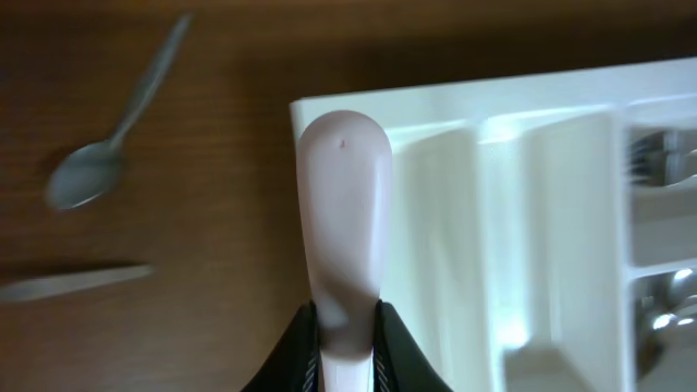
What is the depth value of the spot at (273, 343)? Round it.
roughly 0.24 metres
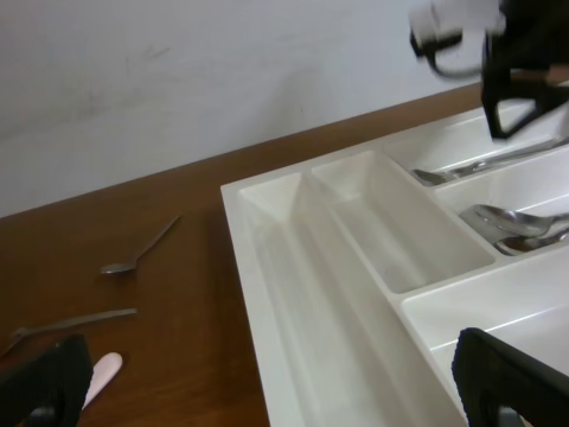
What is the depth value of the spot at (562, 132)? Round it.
roughly 0.45 metres
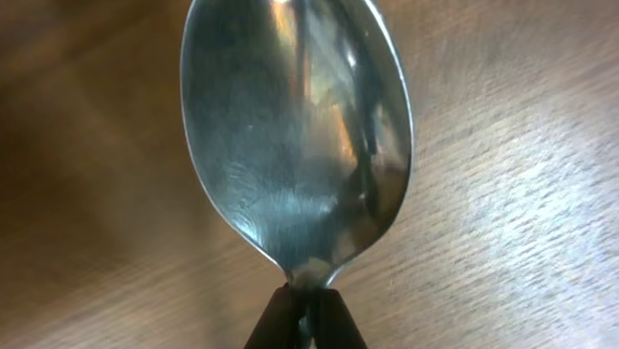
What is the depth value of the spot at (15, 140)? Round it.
roughly 0.12 metres
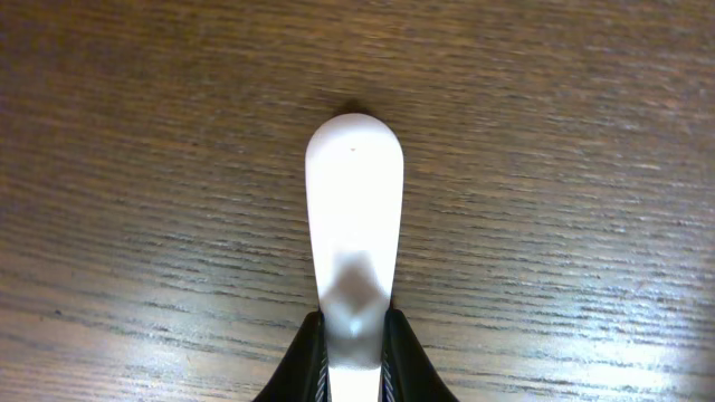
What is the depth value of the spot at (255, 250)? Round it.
roughly 0.09 metres
